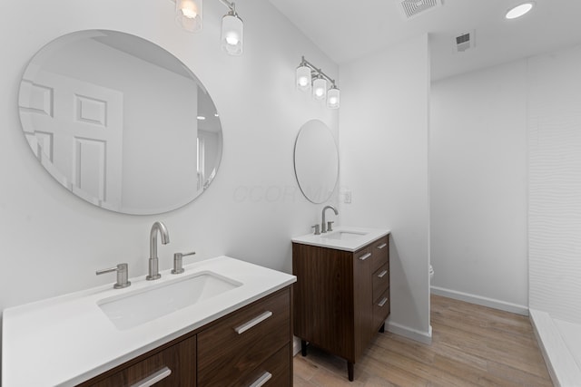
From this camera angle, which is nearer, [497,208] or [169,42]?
[169,42]

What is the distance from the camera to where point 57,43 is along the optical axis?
2.92 ft

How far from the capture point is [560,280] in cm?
234

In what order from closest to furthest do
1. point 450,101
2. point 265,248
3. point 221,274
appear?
point 221,274 < point 265,248 < point 450,101

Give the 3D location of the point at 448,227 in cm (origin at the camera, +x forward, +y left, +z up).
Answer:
(297, -194, -41)

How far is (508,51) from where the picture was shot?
7.89ft

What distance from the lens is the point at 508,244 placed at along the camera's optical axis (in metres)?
2.62

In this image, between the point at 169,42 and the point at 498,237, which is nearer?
the point at 169,42

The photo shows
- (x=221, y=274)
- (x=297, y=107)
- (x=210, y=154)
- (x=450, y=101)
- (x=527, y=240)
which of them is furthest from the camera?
(x=450, y=101)

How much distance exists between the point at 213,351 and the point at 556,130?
344 cm

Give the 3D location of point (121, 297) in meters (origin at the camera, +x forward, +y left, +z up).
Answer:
(0.91, 0.64, -0.39)

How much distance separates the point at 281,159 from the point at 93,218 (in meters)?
1.22

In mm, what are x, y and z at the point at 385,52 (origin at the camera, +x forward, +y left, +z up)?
(2346, -916, 1368)

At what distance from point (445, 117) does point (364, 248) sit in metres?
2.28

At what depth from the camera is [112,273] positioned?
1013 millimetres

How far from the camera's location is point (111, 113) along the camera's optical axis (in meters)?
1.01

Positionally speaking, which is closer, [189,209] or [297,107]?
[189,209]

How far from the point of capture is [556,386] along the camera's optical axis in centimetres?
154

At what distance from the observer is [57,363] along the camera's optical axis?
1.73 feet

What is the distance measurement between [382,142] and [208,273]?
6.48ft

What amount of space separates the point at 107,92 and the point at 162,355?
1.01 metres

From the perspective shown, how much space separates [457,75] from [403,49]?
3.90 ft

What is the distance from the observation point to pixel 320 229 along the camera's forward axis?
227 centimetres
